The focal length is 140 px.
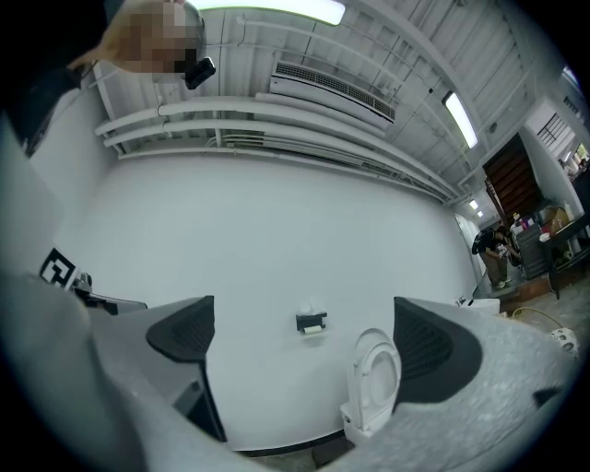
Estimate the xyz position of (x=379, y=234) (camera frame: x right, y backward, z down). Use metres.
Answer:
(0.866, -1.286, 0.023)

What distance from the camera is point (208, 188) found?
104.2 centimetres

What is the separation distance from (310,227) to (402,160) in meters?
1.711

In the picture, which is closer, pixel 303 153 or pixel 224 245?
pixel 224 245

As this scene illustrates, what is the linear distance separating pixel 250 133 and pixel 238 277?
134.6 centimetres

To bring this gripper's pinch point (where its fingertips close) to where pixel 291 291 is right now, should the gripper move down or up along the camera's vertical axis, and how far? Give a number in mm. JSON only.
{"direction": "down", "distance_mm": 329}

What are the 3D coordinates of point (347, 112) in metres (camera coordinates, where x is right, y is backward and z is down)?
(0.518, -1.061, -1.184)

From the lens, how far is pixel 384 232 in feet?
4.340

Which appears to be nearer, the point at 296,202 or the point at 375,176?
the point at 296,202

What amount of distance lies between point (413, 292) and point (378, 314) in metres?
0.571

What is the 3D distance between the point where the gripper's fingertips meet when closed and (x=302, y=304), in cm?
83.3

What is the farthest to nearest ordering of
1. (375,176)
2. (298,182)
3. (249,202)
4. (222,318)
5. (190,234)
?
(375,176) → (298,182) → (249,202) → (190,234) → (222,318)

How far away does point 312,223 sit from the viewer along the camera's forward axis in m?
1.132

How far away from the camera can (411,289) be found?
1.099 metres

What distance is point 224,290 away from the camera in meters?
0.751

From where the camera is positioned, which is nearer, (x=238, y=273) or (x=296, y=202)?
(x=238, y=273)

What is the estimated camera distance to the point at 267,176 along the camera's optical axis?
4.111 ft

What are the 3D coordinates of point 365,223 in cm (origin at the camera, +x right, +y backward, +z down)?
(71.4, -130.1, -8.9)

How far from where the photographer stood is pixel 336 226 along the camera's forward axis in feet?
3.892

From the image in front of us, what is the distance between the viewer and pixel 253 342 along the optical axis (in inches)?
25.97

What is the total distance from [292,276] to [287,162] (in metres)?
1.172

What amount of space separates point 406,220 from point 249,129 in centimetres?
209.3

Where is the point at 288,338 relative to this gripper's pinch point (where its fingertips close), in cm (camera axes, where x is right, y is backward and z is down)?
(-3.0, -60.9, 58.7)

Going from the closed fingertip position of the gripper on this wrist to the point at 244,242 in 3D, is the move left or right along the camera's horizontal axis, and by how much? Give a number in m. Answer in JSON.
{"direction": "left", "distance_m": 0.333}

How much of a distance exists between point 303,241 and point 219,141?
1.260 meters

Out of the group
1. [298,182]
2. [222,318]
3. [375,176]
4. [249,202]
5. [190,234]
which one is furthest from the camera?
[375,176]

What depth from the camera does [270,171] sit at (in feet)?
4.239
